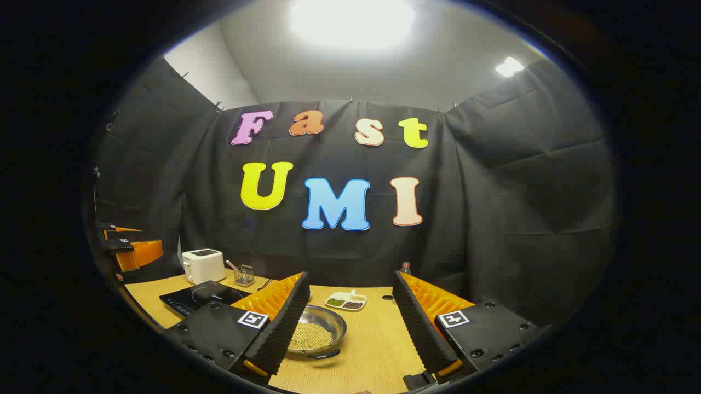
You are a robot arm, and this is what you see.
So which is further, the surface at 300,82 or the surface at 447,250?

The surface at 300,82.

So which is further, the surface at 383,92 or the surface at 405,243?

The surface at 383,92.

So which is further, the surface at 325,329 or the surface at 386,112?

The surface at 386,112.

